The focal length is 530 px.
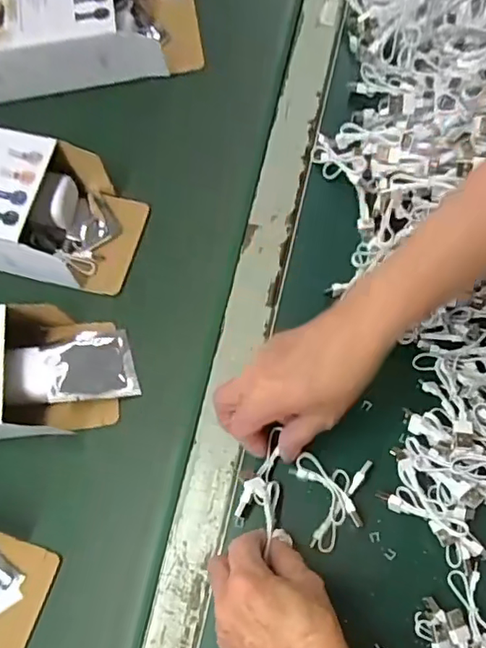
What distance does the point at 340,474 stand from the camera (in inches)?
15.30

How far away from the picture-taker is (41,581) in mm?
399

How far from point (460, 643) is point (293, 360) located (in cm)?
22.5

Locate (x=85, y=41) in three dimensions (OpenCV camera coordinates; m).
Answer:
(-0.123, -0.219, 0.578)

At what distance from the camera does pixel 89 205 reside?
0.561 m

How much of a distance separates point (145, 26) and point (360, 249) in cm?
31.4

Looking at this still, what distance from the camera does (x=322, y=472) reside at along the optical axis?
38.9 cm

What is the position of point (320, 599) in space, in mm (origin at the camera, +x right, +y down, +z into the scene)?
(48, 174, 291)

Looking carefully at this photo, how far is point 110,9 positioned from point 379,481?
1.532ft

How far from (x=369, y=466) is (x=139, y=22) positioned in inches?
18.86

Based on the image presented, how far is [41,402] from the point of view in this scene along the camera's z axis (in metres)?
0.457

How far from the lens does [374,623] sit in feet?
1.098

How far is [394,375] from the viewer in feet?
1.411

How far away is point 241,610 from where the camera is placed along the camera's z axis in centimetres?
28.8

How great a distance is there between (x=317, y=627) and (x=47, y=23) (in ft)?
1.825

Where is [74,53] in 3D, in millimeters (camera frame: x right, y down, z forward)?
(-135, -213, 589)

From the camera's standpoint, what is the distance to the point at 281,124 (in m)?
0.566

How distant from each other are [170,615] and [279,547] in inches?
4.10
